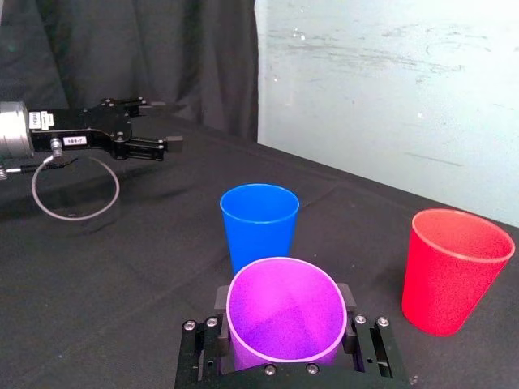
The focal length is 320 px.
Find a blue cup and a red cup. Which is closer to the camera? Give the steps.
Blue cup: pixel (260, 211), depth ≈ 29.4 cm
Red cup: pixel (462, 273), depth ≈ 20.3 cm
Comparison: 20.3 < 29.4
Closer: red cup
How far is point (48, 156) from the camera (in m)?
0.530
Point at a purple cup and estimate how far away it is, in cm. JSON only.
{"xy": [285, 305], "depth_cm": 18.7}
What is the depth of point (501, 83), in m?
0.568
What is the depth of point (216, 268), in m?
0.307
